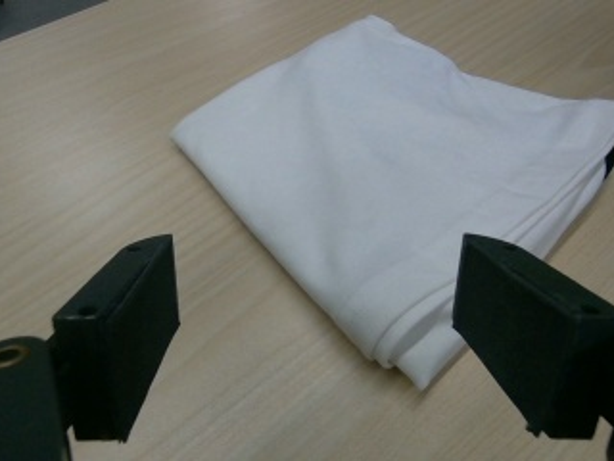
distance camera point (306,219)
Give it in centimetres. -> About 19.4 centimetres.
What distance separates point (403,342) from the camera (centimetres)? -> About 15.4 centimetres.
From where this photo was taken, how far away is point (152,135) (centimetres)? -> About 25.9 centimetres.
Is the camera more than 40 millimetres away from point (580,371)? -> Yes.
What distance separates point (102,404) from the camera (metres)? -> About 0.068 metres.
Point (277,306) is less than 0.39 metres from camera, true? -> Yes.
